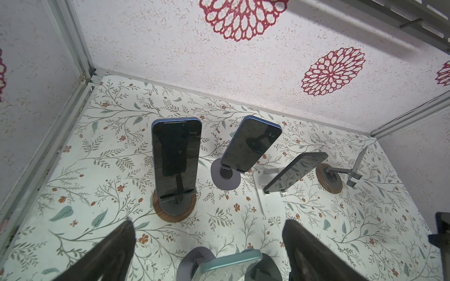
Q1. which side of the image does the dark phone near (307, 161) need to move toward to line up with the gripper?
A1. left

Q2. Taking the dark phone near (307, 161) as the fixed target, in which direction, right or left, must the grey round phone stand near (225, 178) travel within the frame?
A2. right

